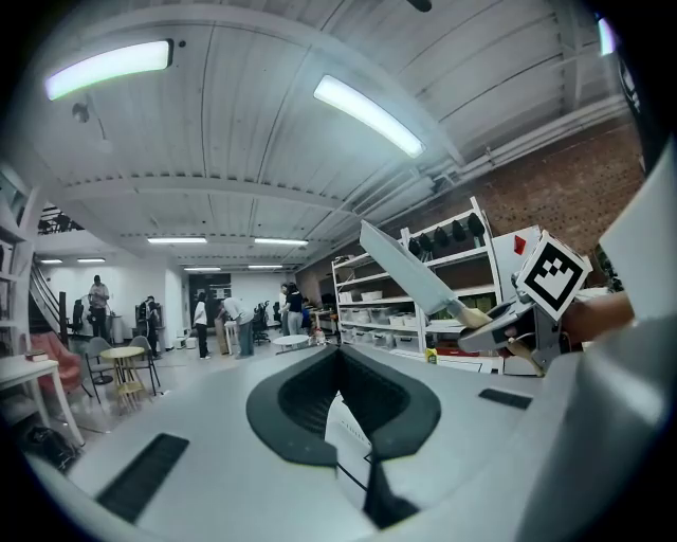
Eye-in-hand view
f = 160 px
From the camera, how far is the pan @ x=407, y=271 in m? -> 0.20 m
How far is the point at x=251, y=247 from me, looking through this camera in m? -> 4.53 m
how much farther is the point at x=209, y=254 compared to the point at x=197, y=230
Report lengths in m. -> 1.57 m
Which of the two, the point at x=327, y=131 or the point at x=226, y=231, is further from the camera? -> The point at x=226, y=231
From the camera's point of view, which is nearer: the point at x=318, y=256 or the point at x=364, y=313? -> The point at x=364, y=313
